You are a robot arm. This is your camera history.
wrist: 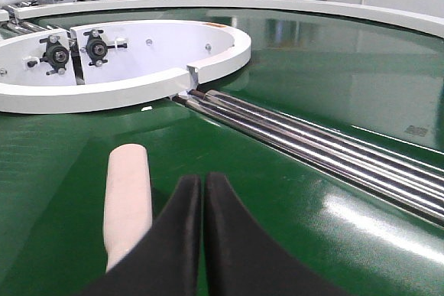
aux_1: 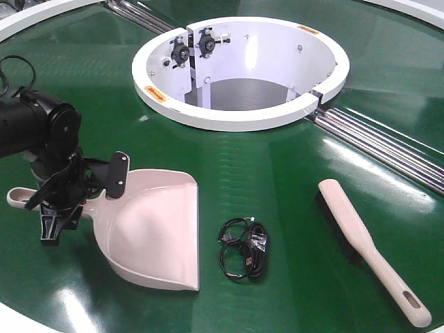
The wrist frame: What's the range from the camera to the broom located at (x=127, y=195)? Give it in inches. 12.2 inches
